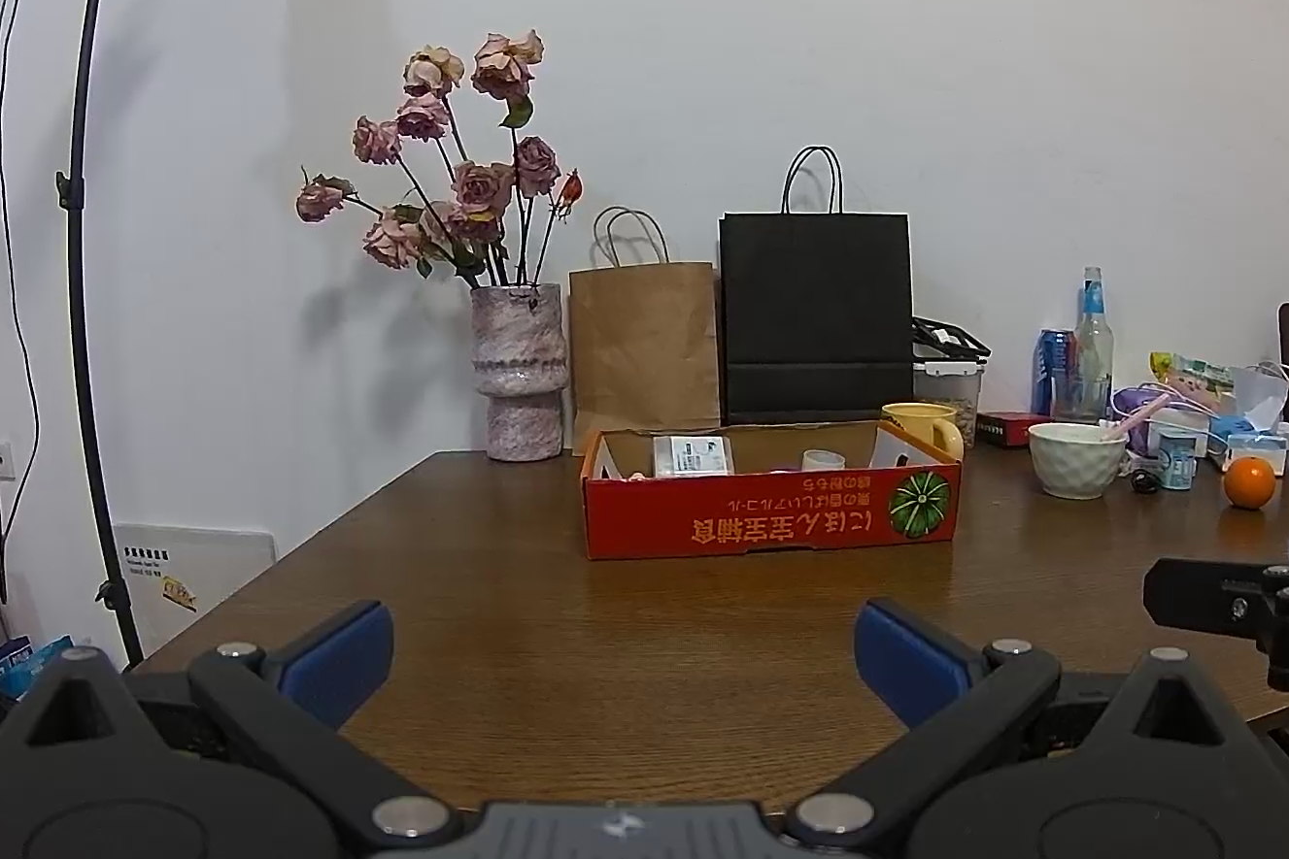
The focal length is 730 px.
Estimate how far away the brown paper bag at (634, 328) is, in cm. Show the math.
Actual span ≈ 20.8 cm
Edges: (570, 331), (715, 326)
Span in the image = √((715 − 570)² + (331 − 326)²) = 145 px
Depth = focal length × actual span / span in the image = 730 × 20.8 / 145 = 104.7 cm
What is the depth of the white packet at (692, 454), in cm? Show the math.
Actual span ≈ 8.4 cm
Edges: (652, 457), (730, 453)
Span in the image = √((730 − 652)² + (457 − 453)²) = 78 px
Depth = focal length × actual span / span in the image = 730 × 8.4 / 78 = 78.6 cm
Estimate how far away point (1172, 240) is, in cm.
95.3
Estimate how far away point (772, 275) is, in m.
0.932
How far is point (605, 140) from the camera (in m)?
1.022
